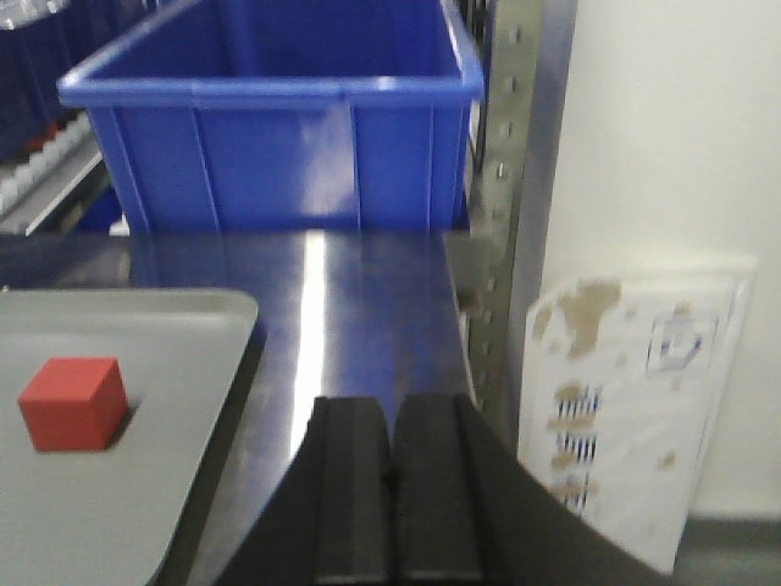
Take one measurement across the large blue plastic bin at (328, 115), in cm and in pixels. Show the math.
True span ≈ 31.6 cm
Edges: (90, 115), (469, 115)
Span in the image = 469 - 90 = 379 px
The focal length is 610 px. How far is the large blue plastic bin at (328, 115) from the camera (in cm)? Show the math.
Depth = focal length × true span / span in the image = 610 × 31.6 / 379 = 50.9 cm
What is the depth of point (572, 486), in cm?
97.2
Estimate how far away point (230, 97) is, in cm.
49.0
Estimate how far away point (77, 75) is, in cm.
51.6
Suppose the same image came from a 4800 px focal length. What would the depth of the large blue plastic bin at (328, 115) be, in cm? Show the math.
Depth = focal length × true span / span in the image = 4800 × 31.6 / 379 = 400.2 cm
